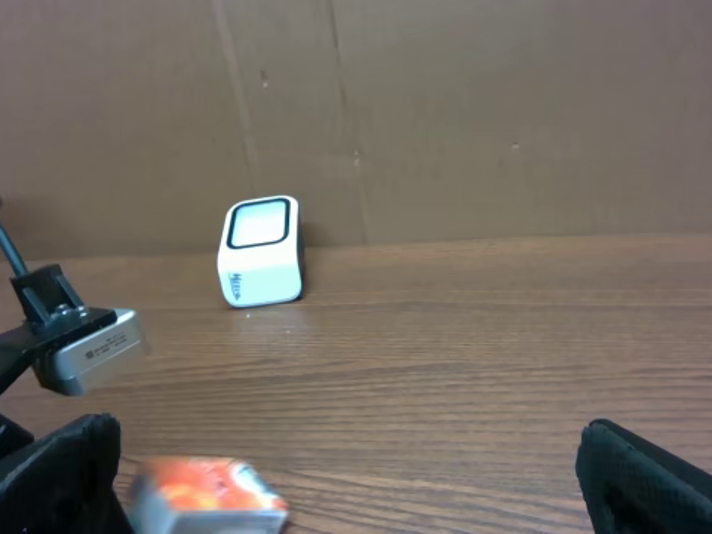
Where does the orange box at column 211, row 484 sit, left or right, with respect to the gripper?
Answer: Left.
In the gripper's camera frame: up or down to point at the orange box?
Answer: Down.
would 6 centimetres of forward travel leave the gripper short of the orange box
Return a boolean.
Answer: True
